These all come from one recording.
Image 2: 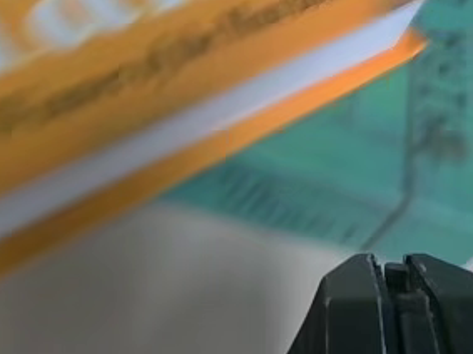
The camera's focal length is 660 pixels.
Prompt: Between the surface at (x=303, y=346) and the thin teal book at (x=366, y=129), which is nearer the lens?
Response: the surface at (x=303, y=346)

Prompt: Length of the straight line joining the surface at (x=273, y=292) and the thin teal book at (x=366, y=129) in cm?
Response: 4.7 cm

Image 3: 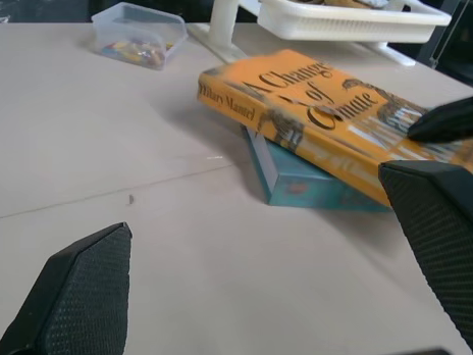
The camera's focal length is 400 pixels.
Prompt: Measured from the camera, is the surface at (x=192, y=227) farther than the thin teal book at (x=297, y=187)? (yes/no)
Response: no

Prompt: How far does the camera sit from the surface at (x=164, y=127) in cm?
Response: 34.1 cm

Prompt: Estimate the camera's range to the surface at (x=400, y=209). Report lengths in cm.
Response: 10.0 cm

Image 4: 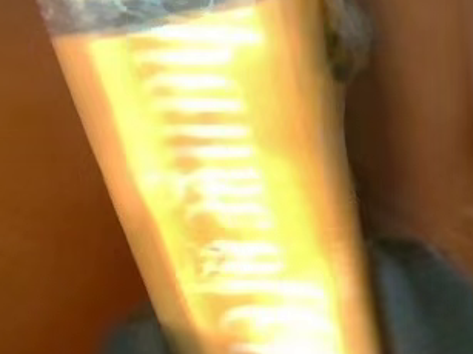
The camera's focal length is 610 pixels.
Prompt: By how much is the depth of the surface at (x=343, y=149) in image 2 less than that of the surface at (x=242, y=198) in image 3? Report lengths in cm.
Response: 13.6 cm

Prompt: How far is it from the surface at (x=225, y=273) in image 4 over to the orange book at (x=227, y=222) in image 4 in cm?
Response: 0.7 cm

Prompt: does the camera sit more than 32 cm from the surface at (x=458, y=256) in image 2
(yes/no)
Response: no

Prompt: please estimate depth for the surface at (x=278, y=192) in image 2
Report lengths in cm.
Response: 15.8 cm

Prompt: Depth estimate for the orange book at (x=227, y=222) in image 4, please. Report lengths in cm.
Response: 7.5 cm

